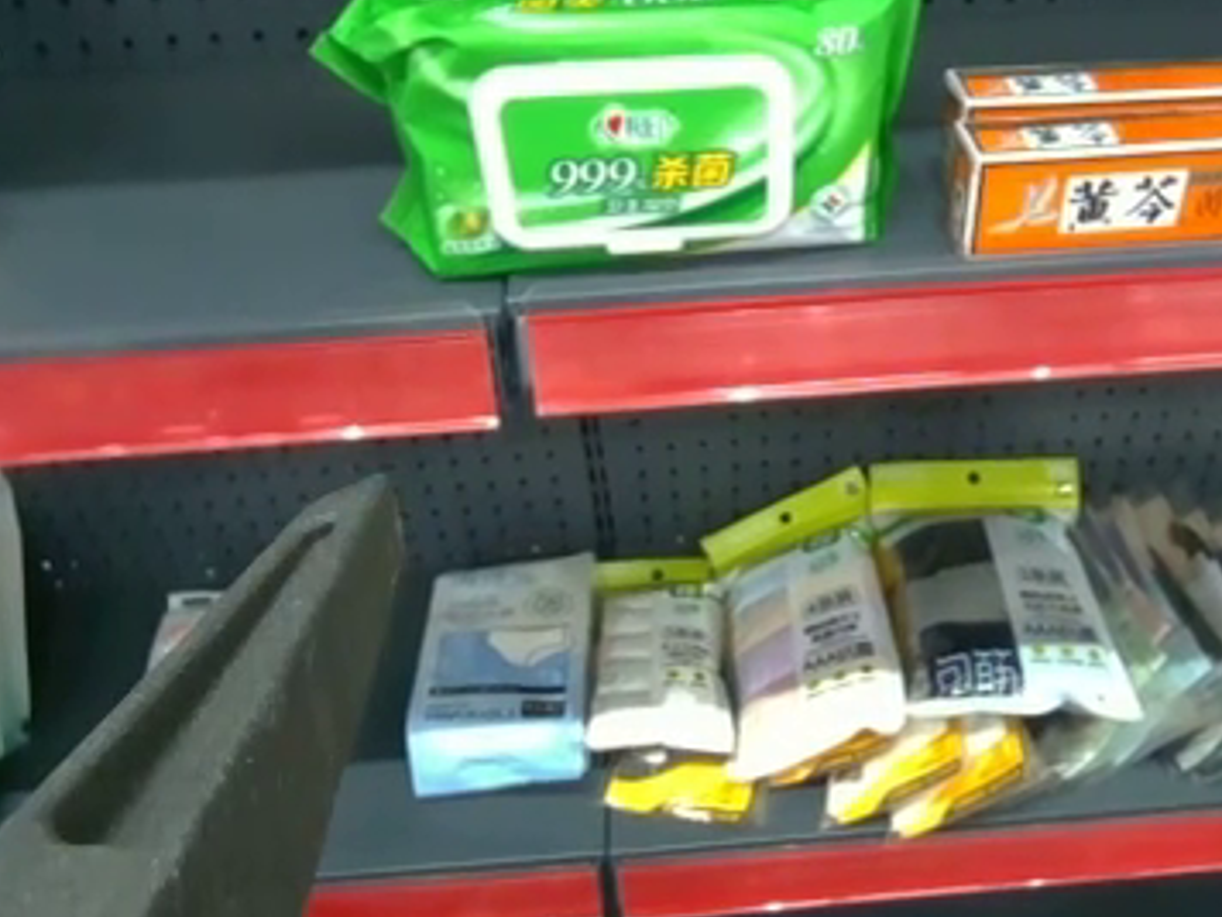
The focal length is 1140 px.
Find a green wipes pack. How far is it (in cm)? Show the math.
Pixel: (623, 94)
Edge pixels: (396, 130), (899, 85)
Size in the image = √((899 - 396)² + (130 - 85)²) = 505 px
Physical size ≈ 18.8 cm
Distance = focal length × physical size / size in the image = 1140 × 18.8 / 505 = 42.4 cm
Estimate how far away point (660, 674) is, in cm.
79.8
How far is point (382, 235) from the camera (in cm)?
49.9
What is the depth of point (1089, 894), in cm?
112.6
